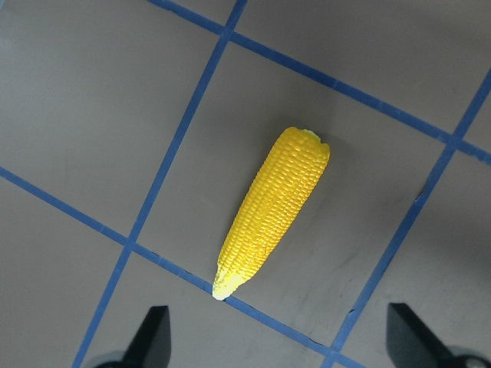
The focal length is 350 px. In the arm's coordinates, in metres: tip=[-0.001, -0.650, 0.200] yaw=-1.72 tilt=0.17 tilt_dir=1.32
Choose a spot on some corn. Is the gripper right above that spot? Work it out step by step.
Corn: at (292, 169)
Where the gripper would land: (292, 225)
Gap right in the picture ≈ 0.001 m
Gap up in the picture ≈ 0.058 m
Picture right, in the arm's axes = (cos(yaw), sin(yaw)) = (cos(-1.72), sin(-1.72)) = (-0.149, -0.989)
Picture up, in the arm's axes = (-sin(yaw), cos(yaw)) = (0.989, -0.149)
Move = gap right × picture right + gap up × picture up = 0.001 × (-0.149, -0.989) + 0.058 × (0.989, -0.149) = (0.057, -0.010) m
Target = tip + move = (-0.001, -0.650) + (0.057, -0.010) = (0.056, -0.660) m
Distance to move = √(0.057² + (-0.010)²) = 0.058 m
Lined up (within 0.02 m)? 0.058 ≥ 0.02, so no
